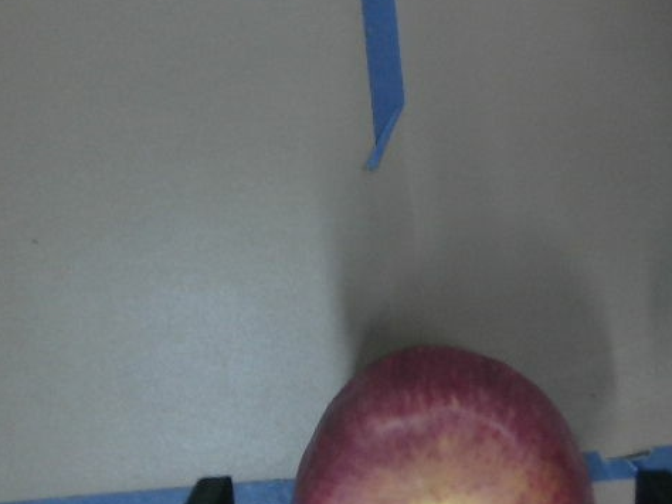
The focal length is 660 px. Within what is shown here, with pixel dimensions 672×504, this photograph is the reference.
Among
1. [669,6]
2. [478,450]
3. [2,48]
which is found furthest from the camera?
[2,48]

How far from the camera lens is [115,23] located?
20.6 cm

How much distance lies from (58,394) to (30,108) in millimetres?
91

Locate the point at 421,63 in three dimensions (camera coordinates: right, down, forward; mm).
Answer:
(26, -57, 196)

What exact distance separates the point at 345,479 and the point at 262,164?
9.9 cm

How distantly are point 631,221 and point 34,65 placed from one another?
18.9 cm

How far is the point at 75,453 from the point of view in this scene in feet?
0.718

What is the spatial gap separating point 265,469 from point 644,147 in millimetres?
153

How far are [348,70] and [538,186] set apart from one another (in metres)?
0.067

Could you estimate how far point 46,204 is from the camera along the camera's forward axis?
0.213m

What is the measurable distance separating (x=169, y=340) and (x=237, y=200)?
0.050 m

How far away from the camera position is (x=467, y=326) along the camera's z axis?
20.1 cm

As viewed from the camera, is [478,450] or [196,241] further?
[196,241]

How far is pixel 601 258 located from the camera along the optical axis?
195 millimetres

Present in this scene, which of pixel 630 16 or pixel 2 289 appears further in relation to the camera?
pixel 2 289

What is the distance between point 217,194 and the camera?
0.678 feet

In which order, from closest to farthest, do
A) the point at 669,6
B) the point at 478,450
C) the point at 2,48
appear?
the point at 478,450 → the point at 669,6 → the point at 2,48

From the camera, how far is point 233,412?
0.212m

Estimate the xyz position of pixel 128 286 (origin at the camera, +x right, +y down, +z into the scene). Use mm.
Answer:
(-65, 11, 212)

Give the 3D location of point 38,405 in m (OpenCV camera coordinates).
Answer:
(-0.095, 0.049, 0.219)

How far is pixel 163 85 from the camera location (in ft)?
0.675

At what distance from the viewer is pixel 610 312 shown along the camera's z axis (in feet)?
0.642

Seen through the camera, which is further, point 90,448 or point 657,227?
point 90,448
